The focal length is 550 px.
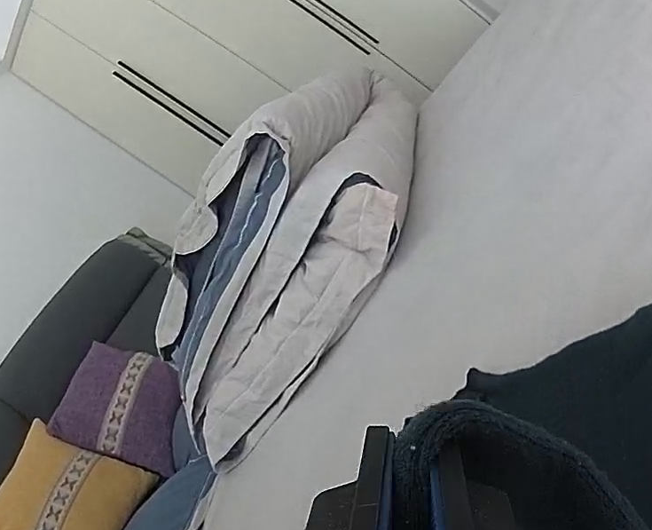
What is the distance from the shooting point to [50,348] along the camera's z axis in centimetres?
186.9

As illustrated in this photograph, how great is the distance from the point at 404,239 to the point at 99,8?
2593 millimetres

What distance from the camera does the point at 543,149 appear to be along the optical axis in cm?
67.1

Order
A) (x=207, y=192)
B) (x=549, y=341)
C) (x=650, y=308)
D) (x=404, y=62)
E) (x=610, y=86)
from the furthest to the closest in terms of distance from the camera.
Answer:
(x=404, y=62), (x=207, y=192), (x=610, y=86), (x=549, y=341), (x=650, y=308)

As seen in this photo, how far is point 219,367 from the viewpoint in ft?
3.78

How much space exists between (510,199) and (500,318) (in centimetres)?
20.1

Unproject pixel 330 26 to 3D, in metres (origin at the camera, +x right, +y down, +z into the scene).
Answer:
(-0.010, -1.166, 2.540)

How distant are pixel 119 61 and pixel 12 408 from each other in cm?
197.2

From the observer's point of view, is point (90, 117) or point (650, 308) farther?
point (90, 117)

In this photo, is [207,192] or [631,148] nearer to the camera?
[631,148]

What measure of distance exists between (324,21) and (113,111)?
1.33 metres

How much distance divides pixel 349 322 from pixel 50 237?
6.816 feet

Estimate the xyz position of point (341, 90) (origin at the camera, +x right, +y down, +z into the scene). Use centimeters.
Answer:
(3.3, -46.7, 144.0)

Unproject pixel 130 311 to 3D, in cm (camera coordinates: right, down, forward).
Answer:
(-79.4, 17.2, 214.2)

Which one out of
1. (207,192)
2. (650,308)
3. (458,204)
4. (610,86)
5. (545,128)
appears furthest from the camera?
(207,192)

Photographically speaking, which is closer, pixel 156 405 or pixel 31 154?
pixel 156 405

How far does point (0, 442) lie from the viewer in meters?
1.55

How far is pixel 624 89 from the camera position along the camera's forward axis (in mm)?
556

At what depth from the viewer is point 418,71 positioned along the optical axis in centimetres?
259.3

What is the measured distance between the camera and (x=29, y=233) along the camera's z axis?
7.959 feet

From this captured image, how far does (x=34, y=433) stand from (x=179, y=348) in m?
0.78

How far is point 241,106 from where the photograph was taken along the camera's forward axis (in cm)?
285.0

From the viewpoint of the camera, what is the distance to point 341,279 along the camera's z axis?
952 mm
